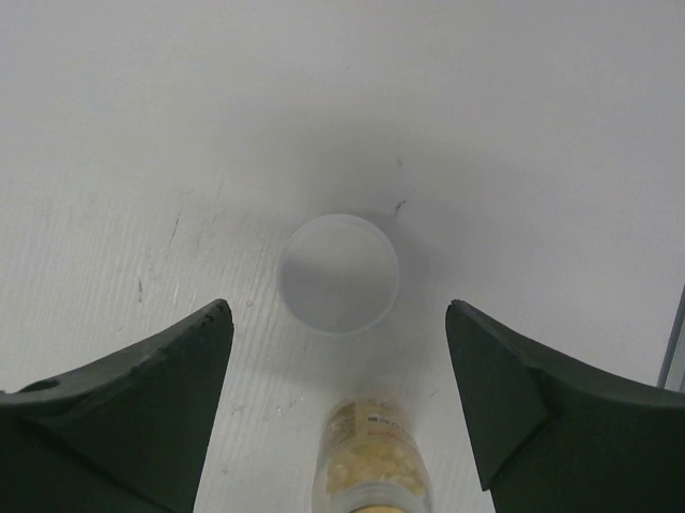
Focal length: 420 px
does the bottle near (375, 465) fall within 12 cm of gripper tips Answer: Yes.
Could you estimate how far the white cap near (339, 273) is from the fingertips of the gripper? (in cm) Answer: Distance is 1.4 cm.
